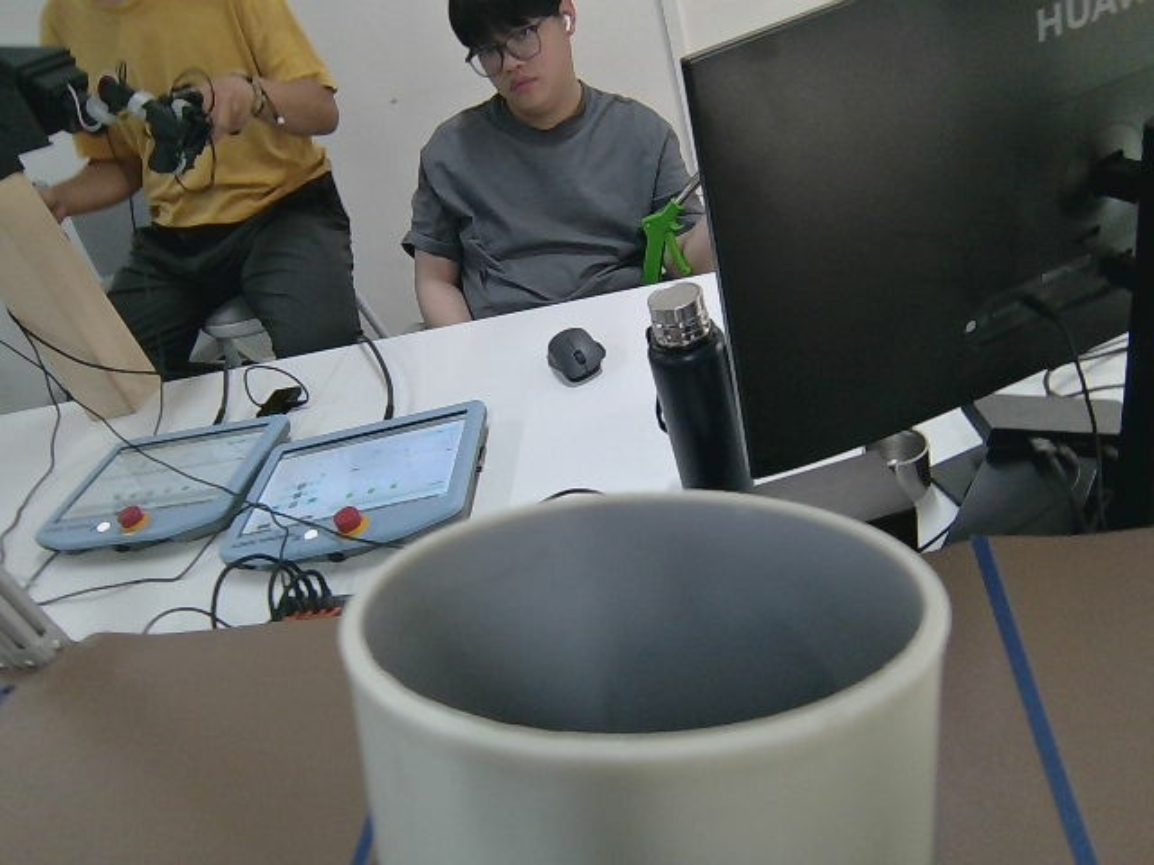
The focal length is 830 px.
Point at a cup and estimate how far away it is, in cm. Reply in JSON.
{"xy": [662, 676], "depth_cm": 15.5}
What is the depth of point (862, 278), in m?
0.548
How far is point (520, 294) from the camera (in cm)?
146.6
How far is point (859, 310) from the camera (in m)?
0.563
